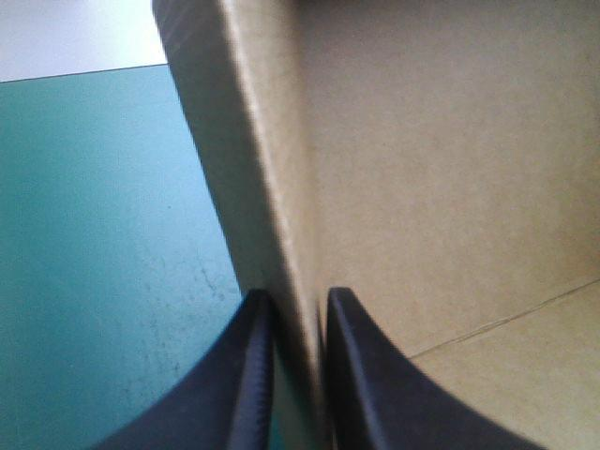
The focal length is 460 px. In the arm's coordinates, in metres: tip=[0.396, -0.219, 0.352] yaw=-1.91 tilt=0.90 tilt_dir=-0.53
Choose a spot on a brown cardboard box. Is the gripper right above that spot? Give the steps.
Brown cardboard box: at (400, 150)
Spot straight below the gripper: (302, 323)
Offset right in the image ~ 0.050 m
Offset up in the image ~ 0.080 m
Image right, in the arm's axes = (cos(yaw), sin(yaw)) = (cos(-1.91), sin(-1.91)) = (-0.333, -0.943)
Image up, in the arm's axes = (-sin(yaw), cos(yaw)) = (0.943, -0.333)
Move = offset right * image right + offset up * image up = 0.050 * (-0.333, -0.943) + 0.080 * (0.943, -0.333) = (0.059, -0.074) m
Target = tip + move = (0.396, -0.219) + (0.059, -0.074) = (0.455, -0.293) m
Distance to move = sqrt(0.059**2 + (-0.074)**2) = 0.095 m
Lined up (within 0.02 m)? 0.095 >= 0.02, so no
